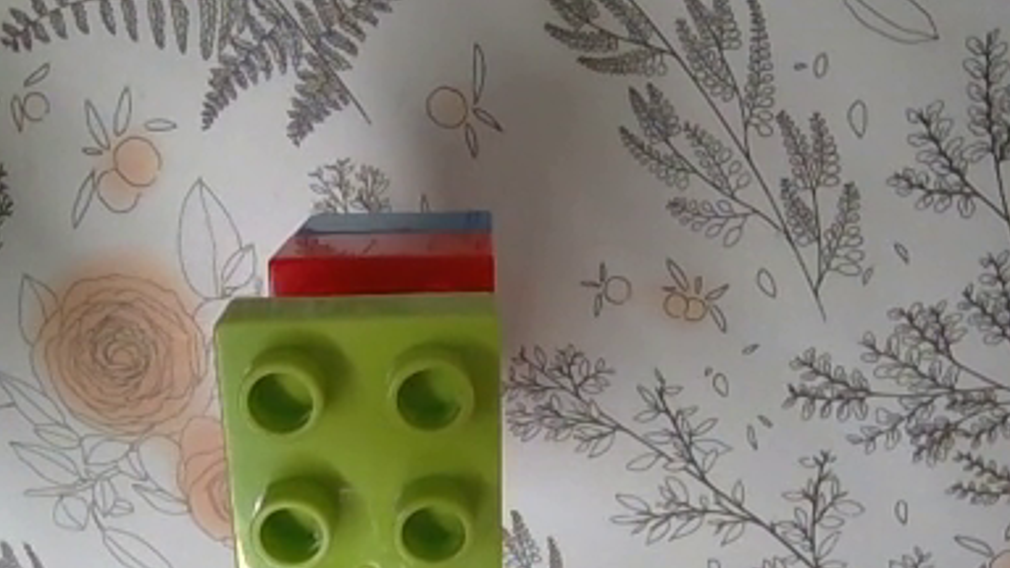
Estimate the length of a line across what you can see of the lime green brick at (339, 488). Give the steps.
Physical span ≈ 3.1 cm
Endpoints: (233, 497), (498, 477)
Span in the image = sqrt((498 - 233)^2 + (497 - 477)^2) = 266 px
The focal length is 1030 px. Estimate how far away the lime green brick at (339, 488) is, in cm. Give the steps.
Depth = focal length * physical span / span in the image = 1030 * 3.1 / 266 = 12.0 cm
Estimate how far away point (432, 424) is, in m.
0.116
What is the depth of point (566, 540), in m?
0.234
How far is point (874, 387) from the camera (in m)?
0.218
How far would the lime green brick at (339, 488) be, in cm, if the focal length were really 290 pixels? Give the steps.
Depth = focal length * physical span / span in the image = 290 * 3.1 / 266 = 3.4 cm
